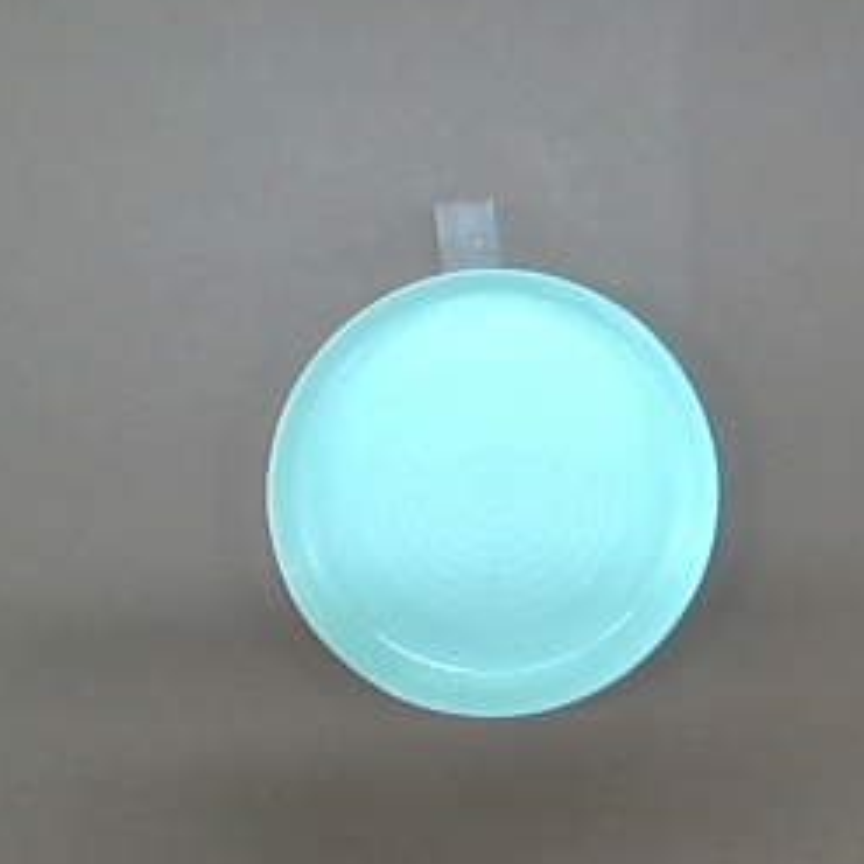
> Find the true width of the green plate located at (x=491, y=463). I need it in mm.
187 millimeters
